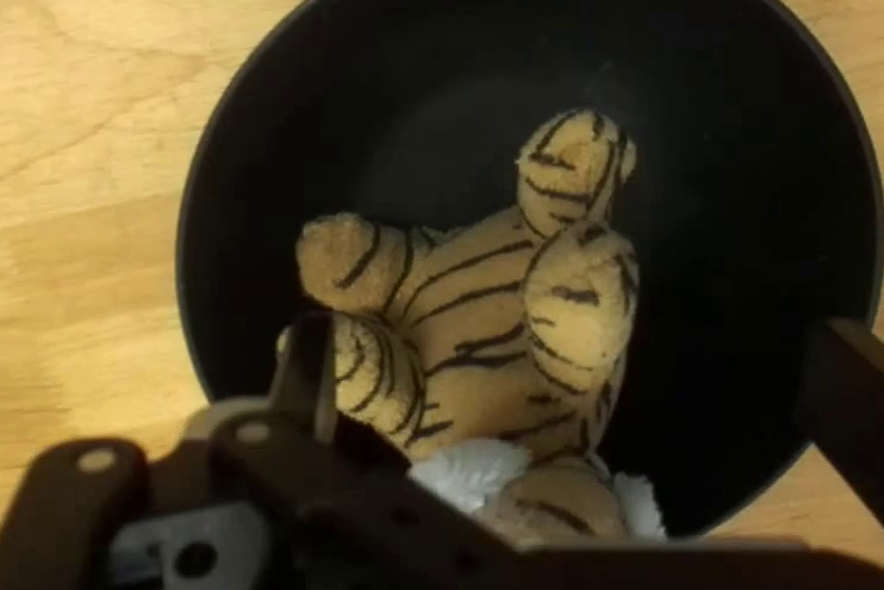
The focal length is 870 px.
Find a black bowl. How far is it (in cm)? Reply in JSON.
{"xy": [512, 20], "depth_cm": 24.6}
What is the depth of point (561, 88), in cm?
26.2
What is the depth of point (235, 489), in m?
0.108
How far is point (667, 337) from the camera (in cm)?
26.0
